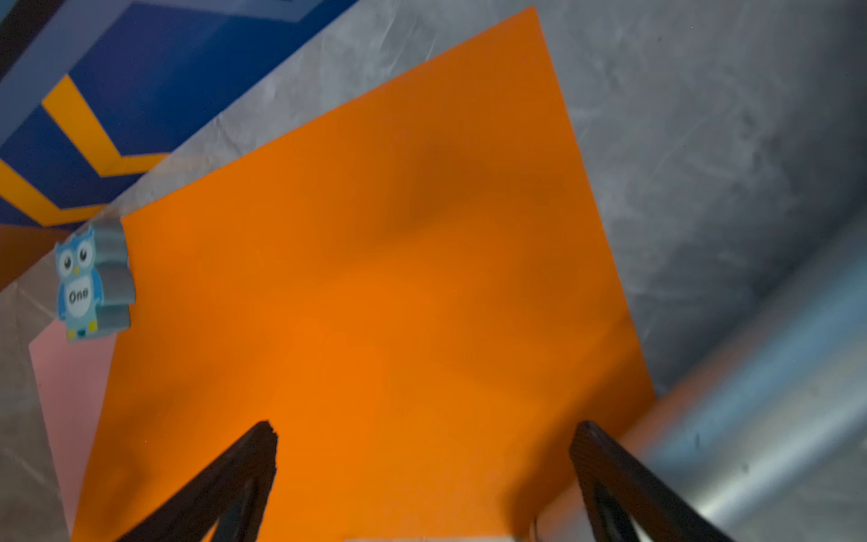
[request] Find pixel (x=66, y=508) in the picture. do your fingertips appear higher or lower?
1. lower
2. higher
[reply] 2
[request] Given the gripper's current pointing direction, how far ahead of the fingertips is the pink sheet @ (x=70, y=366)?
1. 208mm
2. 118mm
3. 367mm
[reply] 2
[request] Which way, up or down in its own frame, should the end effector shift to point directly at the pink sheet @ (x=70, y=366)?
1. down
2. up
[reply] 1
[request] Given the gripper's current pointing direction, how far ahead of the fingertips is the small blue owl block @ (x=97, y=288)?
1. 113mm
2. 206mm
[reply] 1
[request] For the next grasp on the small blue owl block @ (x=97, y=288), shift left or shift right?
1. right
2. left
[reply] 2
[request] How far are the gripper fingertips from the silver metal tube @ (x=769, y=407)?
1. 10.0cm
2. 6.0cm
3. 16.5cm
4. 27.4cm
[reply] 1
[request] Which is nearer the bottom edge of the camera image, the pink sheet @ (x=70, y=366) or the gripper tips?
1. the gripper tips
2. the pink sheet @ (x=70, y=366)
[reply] 1
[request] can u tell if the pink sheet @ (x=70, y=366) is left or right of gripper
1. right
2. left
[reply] 2
